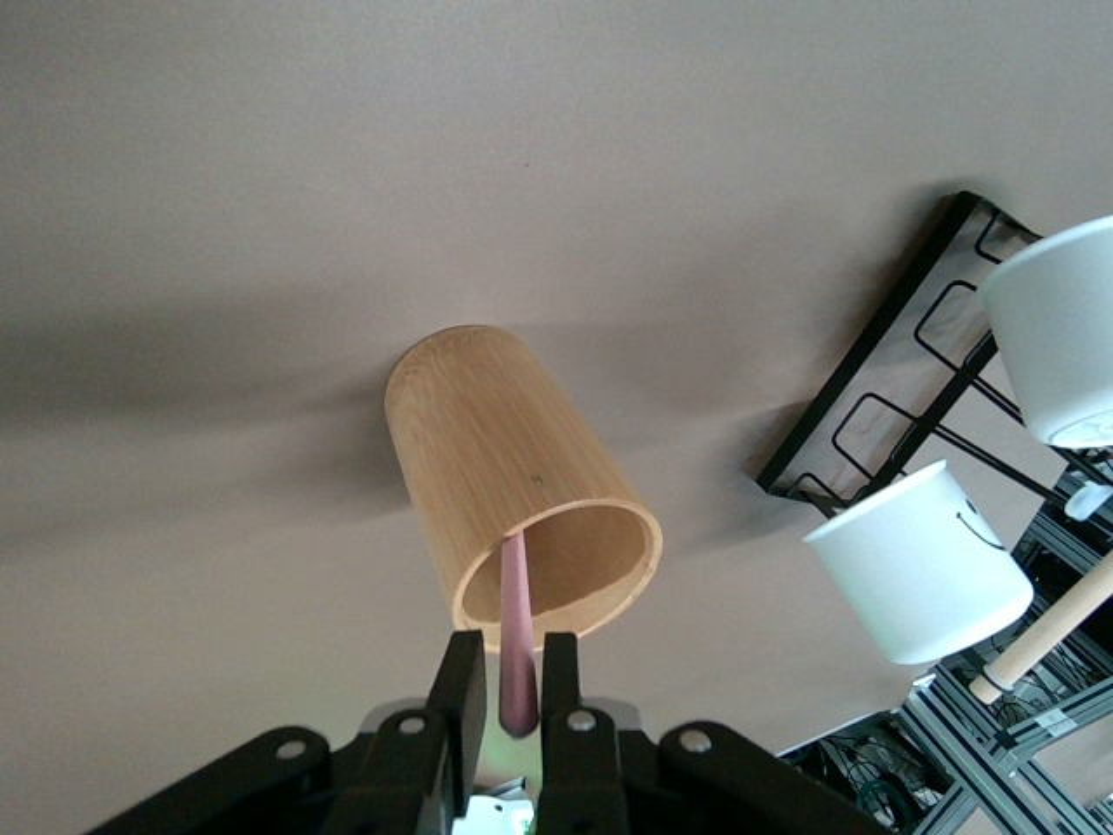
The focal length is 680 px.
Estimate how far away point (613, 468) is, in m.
0.245
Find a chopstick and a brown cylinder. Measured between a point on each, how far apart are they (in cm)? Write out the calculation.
Chopstick: pixel (517, 635), depth ≈ 16.8 cm
Brown cylinder: pixel (517, 479), depth ≈ 22.9 cm
Difference across the image ≈ 3.4 cm
Depth difference = 22.9 − 16.8 = 6.1 cm
Distance = √(difference across the image² + depth difference²) = √(3.4² + 6.1²) = 7.0 cm
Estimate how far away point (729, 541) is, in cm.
50.6
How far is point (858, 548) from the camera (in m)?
0.363
